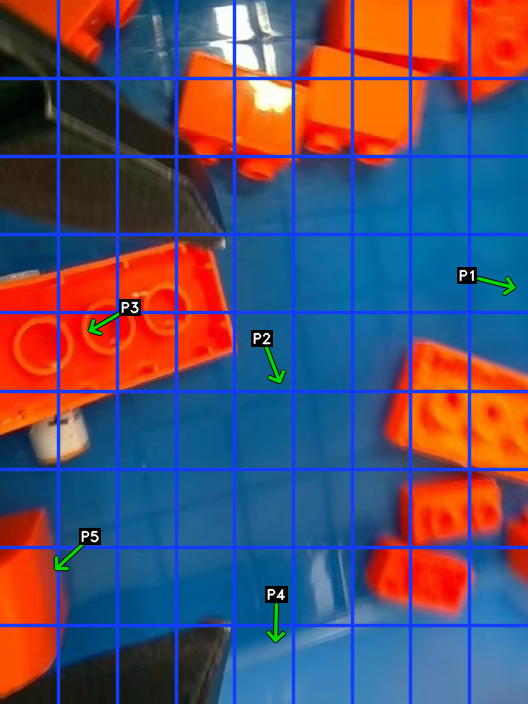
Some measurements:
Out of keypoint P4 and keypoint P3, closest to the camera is keypoint P3.
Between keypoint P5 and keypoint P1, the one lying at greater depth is keypoint P1.
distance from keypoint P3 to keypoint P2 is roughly 2.5 inches
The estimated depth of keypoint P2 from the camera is 6.8 inches.
